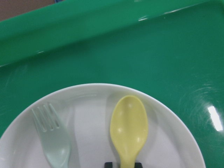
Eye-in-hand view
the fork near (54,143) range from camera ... 15 cm
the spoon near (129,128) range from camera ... 14 cm
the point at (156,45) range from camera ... 16 cm
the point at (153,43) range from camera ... 16 cm
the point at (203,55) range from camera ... 16 cm
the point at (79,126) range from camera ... 15 cm
